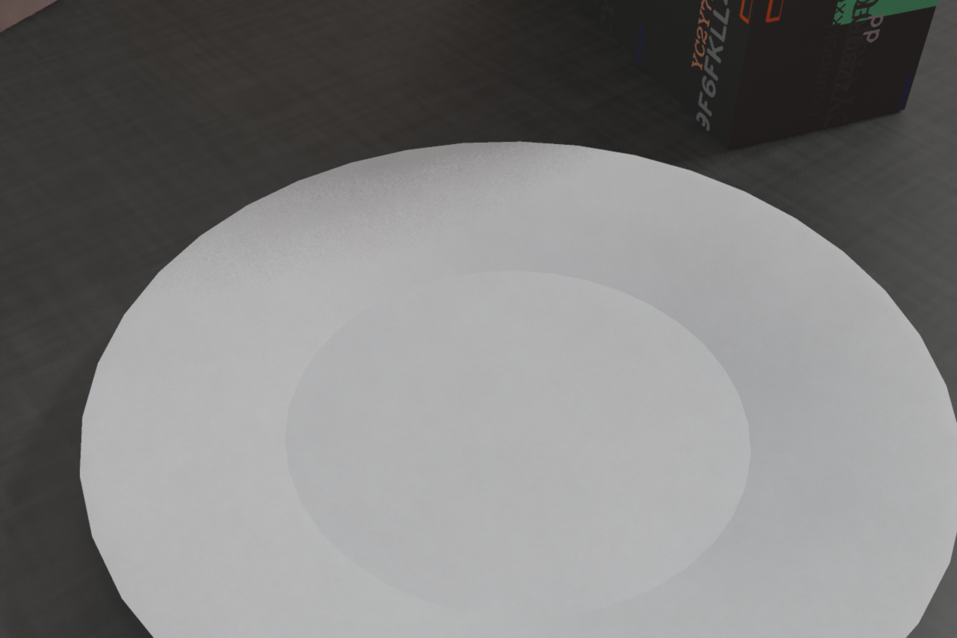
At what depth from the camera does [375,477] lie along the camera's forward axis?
209 millimetres

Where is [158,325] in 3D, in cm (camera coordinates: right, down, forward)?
(-6.5, 0.1, 22.4)

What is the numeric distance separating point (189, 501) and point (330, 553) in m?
0.027

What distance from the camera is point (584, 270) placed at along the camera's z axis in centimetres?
25.3

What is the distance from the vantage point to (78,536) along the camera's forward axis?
203mm

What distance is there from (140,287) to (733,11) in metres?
0.162

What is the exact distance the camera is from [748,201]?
25.5 centimetres

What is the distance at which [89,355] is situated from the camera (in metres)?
0.239

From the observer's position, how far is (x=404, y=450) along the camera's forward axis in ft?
0.701

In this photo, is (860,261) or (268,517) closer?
(268,517)

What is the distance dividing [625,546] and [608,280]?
7.4 cm

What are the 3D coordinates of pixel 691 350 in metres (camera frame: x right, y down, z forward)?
(0.046, 0.007, 0.235)

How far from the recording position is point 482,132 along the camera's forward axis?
12.04 inches

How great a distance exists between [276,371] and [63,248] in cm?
7.6

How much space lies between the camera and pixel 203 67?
0.332 m

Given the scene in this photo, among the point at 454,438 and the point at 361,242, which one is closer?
the point at 454,438

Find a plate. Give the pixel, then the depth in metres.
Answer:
(519, 414), 0.221 metres

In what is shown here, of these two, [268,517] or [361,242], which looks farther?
[361,242]
